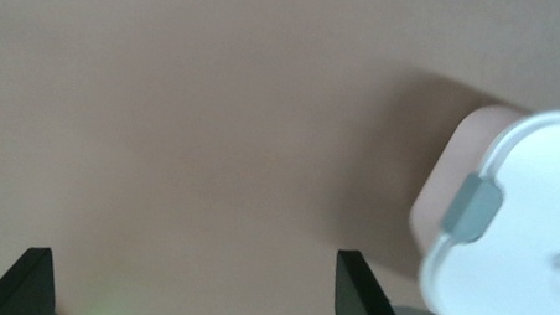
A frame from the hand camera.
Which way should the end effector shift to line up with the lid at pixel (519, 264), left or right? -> right
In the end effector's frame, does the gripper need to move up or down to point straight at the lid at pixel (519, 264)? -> down
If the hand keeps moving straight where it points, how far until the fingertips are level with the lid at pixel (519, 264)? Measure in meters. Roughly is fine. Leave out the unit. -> 0.28
